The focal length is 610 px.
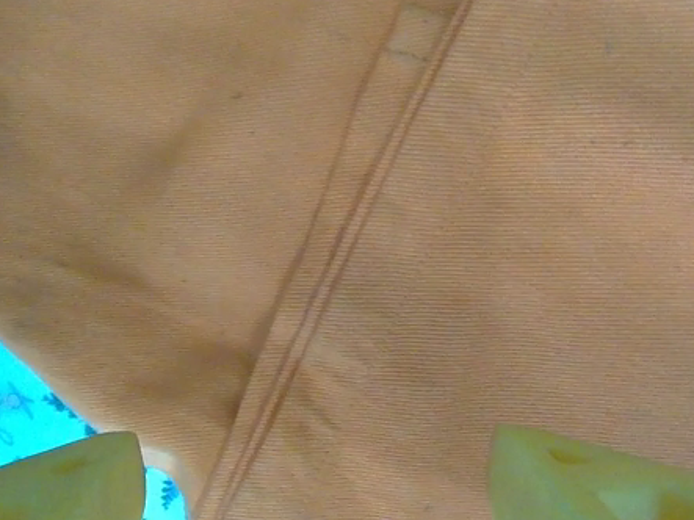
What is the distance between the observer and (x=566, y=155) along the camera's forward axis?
184mm

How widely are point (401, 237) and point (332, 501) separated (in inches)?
3.57

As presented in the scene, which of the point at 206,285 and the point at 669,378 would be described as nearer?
the point at 669,378

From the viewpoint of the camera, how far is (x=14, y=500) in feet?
0.238

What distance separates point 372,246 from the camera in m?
0.202

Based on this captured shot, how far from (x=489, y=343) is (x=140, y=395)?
0.118 metres

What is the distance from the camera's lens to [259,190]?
206 mm

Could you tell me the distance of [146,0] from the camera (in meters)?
0.201

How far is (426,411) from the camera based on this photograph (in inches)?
8.14

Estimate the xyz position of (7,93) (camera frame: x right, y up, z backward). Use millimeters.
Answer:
(-128, 63, -218)

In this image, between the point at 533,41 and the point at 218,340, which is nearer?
the point at 533,41

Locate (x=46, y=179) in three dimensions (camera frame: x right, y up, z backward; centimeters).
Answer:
(-11.2, 3.0, -22.0)

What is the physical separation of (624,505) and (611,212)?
4.96 inches

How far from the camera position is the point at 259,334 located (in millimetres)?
215

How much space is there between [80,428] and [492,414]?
6.24 inches

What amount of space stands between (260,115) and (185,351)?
8.6 centimetres

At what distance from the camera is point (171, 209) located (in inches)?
8.42

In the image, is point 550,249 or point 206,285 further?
point 206,285

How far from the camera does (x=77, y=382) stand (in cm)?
20.8

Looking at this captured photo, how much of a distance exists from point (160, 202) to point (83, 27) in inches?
2.70

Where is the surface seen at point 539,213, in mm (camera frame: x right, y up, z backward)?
(58, 14, -189)
